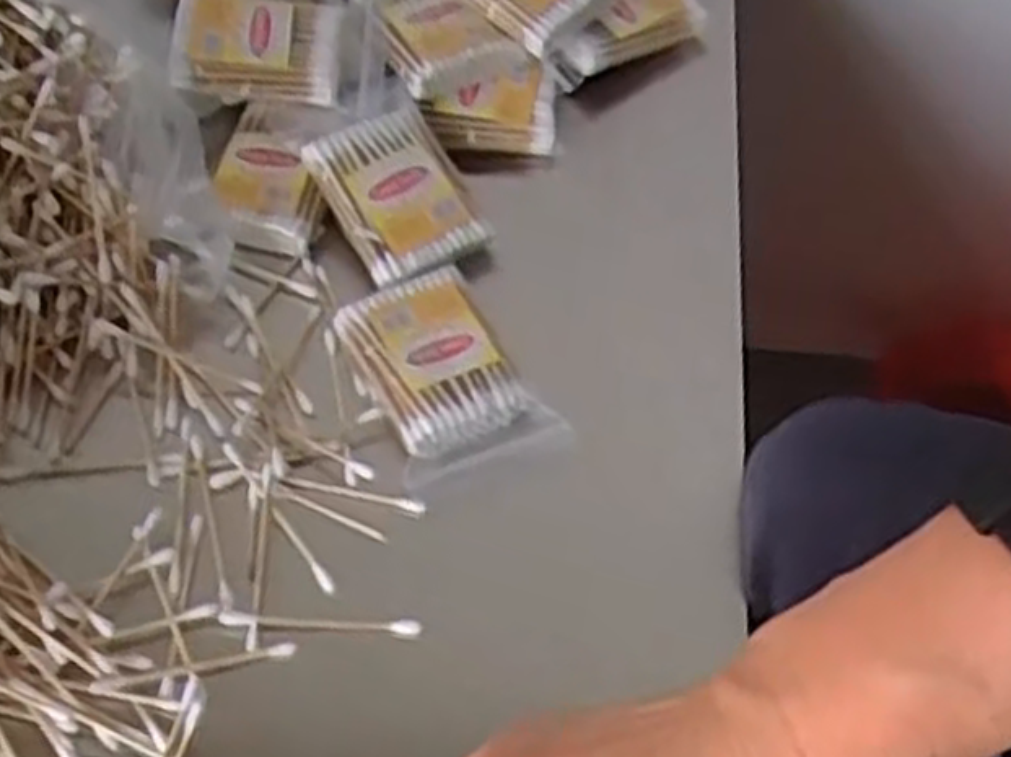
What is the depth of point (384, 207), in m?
0.526
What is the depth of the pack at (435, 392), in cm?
49.7
